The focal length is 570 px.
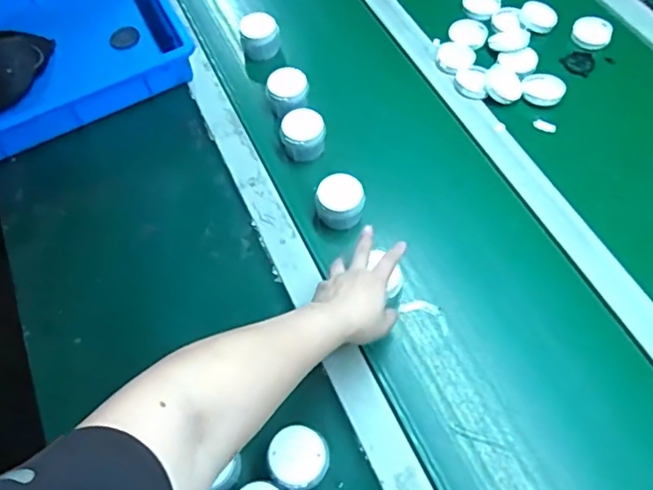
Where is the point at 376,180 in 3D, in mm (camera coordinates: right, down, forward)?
(76, -99, 874)

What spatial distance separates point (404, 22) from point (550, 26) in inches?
9.64

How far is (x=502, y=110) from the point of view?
90.7 centimetres

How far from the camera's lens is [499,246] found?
0.78 metres

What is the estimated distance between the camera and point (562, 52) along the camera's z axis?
0.96 meters

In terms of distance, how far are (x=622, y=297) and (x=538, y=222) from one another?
141 mm

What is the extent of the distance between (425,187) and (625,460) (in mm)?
434

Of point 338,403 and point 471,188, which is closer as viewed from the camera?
point 338,403

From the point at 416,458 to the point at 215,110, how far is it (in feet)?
2.02

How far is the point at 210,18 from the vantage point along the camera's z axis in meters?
1.04

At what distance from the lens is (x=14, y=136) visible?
35.28 inches

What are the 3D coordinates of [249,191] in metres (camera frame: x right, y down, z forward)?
(-0.114, -0.079, 0.847)

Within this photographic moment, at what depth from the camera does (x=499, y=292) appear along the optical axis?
745mm

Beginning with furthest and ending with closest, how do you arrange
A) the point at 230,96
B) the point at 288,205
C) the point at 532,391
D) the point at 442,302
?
1. the point at 230,96
2. the point at 288,205
3. the point at 442,302
4. the point at 532,391

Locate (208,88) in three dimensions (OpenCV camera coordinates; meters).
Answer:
(-0.200, -0.265, 0.962)

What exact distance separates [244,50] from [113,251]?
42.3 centimetres

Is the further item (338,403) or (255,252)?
(255,252)

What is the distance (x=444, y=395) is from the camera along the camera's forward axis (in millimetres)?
689

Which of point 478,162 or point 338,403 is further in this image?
point 478,162

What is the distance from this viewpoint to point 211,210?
2.752ft

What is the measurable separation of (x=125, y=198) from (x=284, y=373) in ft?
1.72

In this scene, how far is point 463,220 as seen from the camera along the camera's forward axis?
818 millimetres

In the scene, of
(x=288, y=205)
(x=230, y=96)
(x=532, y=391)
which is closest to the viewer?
(x=532, y=391)
